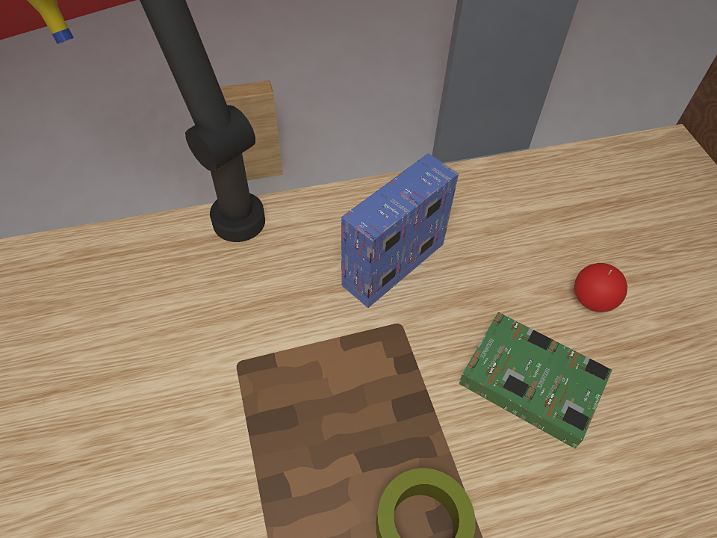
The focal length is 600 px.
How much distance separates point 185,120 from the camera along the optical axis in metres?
2.484

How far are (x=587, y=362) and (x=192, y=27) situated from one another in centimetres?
68.8

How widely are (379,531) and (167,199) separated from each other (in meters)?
1.795

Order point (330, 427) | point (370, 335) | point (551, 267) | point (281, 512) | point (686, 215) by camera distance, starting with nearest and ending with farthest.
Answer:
1. point (281, 512)
2. point (330, 427)
3. point (370, 335)
4. point (551, 267)
5. point (686, 215)

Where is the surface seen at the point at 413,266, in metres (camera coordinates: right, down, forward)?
(0.087, -0.004, 0.949)

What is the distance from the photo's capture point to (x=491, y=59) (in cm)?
201.2

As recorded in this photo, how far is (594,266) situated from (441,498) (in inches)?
16.20

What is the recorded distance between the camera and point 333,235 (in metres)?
0.999

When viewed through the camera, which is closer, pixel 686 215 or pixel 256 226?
pixel 256 226

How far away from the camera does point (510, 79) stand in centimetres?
210.5

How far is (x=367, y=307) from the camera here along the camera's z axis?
91.4 centimetres

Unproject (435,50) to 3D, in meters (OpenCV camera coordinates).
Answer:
(0.363, -1.026, 2.806)

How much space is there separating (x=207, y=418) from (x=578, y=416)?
1.623ft

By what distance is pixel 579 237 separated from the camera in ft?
3.303

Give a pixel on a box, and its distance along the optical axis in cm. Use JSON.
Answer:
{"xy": [396, 229], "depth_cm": 81.3}

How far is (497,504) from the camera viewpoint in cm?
75.1

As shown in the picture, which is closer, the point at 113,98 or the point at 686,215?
the point at 686,215

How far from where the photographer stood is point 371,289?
0.879 meters
